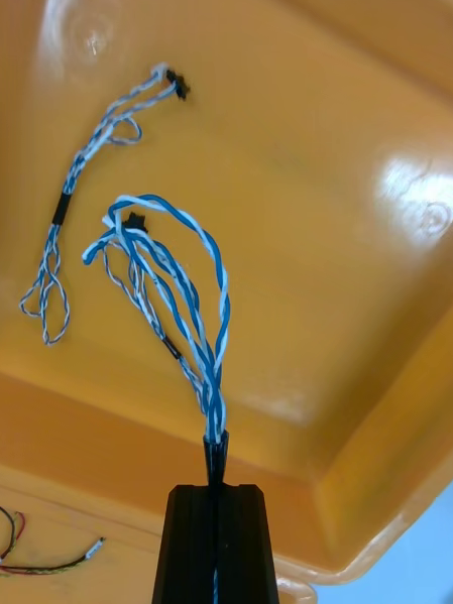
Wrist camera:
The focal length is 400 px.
Which would the camera see as farther away: pixel <281, 315> or pixel <93, 569>?
That would be pixel <93, 569>.
In this picture, how far from the camera is pixel <398, 235>?
I'd say 9.4 inches.
Quick one: depth of pixel <310, 590>?
Approximately 10.3 inches.
I'd like the distance from the camera to pixel <25, 114>.
Roughly 8.0 inches from the viewpoint.
Range to pixel <372, 160>?
Approximately 8.7 inches.
Checking: how far is pixel <89, 536> from my camera right now?
It's roughly 12.9 inches from the lens.
